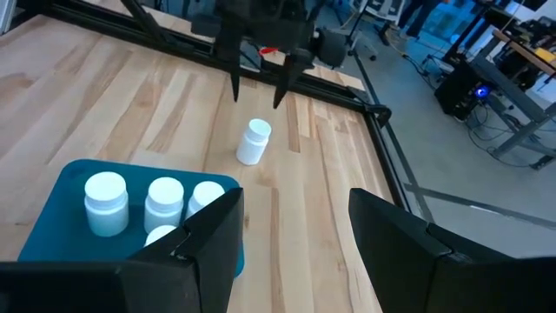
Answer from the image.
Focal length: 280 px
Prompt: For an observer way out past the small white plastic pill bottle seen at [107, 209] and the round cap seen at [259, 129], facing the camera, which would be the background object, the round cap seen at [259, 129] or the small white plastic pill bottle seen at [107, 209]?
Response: the small white plastic pill bottle

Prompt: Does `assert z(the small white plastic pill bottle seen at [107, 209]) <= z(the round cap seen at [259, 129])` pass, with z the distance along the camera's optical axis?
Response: yes

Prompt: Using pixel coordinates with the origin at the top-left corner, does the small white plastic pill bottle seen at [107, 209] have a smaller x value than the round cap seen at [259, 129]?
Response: yes

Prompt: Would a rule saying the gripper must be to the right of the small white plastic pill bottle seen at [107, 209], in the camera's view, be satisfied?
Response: yes

